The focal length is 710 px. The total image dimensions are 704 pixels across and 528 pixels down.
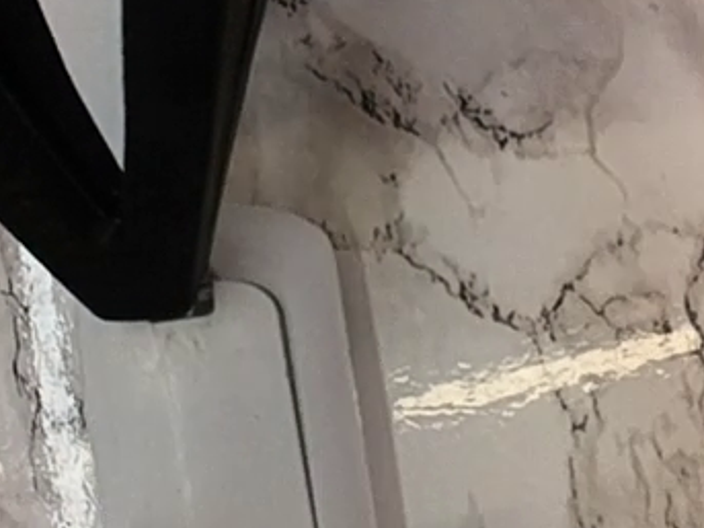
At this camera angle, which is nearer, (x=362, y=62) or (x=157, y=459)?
(x=157, y=459)

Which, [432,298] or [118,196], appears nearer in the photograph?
[118,196]

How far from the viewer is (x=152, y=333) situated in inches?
3.92

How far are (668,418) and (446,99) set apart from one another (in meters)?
0.074

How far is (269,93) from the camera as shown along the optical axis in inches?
5.25

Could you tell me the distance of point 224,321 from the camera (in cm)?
10.1

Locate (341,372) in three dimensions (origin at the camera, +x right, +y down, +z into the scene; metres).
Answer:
(-0.002, 0.017, 0.108)

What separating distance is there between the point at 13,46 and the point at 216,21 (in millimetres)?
39

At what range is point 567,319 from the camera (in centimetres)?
12.6

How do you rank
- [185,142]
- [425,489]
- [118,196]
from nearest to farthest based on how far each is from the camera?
[185,142], [118,196], [425,489]

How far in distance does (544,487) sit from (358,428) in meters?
0.039

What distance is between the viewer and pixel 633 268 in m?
0.128

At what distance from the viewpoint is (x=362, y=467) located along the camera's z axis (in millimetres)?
107

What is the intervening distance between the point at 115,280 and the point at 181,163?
0.077ft

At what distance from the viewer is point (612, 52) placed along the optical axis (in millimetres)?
136

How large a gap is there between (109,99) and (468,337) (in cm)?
8.3

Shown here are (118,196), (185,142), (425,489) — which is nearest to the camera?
(185,142)

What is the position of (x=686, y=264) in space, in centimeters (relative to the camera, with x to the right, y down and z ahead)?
(6.5, 0.1, 12.8)

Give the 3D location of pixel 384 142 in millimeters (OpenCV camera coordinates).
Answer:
(6, -23, 132)

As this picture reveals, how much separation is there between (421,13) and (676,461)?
10.1 centimetres

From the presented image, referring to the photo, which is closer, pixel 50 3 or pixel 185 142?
pixel 185 142

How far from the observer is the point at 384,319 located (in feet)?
0.413

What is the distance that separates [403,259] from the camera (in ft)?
0.419
